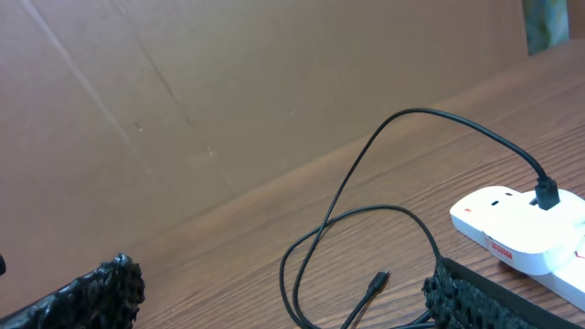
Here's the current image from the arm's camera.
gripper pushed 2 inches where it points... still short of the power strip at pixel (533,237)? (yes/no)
yes
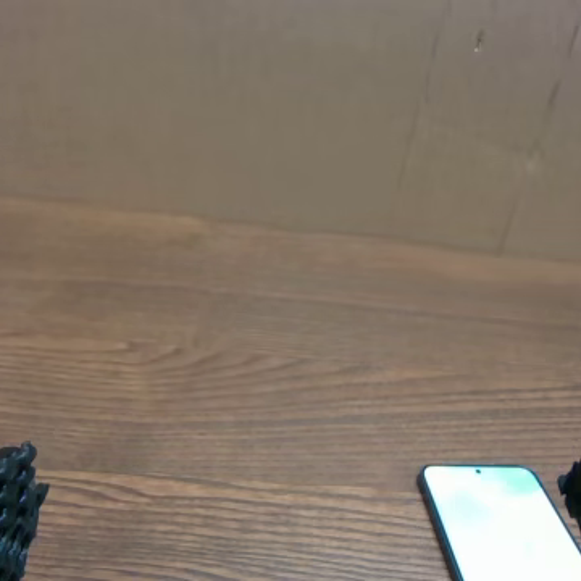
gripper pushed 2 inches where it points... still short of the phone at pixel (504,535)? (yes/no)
yes
